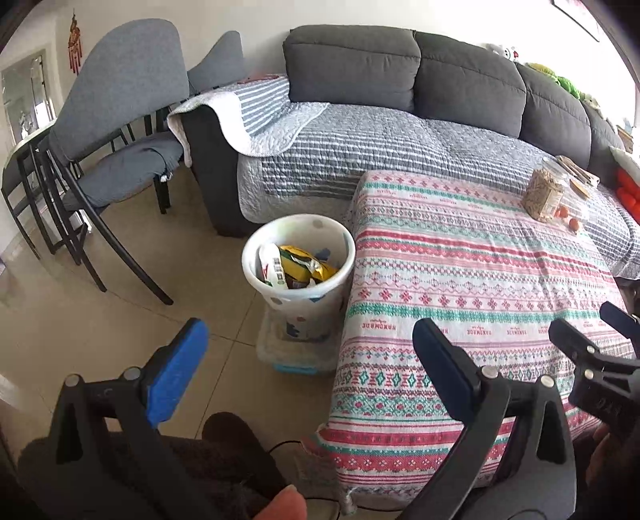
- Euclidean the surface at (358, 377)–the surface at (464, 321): 16.1cm.
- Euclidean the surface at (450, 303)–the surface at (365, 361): 14.7cm.
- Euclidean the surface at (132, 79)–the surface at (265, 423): 87.6cm.
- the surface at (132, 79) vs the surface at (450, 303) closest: The surface at (450, 303).
